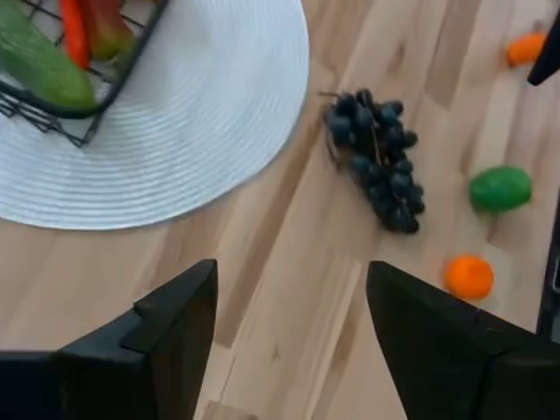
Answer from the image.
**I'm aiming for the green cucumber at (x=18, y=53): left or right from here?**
My answer: left.

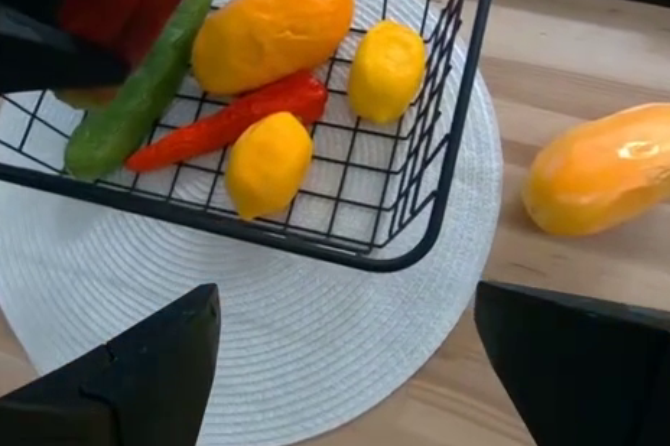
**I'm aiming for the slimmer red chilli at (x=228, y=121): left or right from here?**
My answer: left.

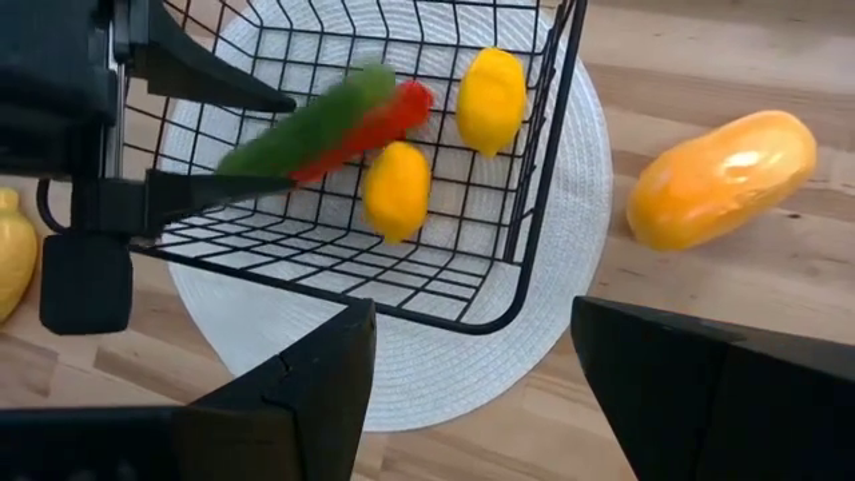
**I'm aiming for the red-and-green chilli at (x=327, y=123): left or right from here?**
My answer: left.

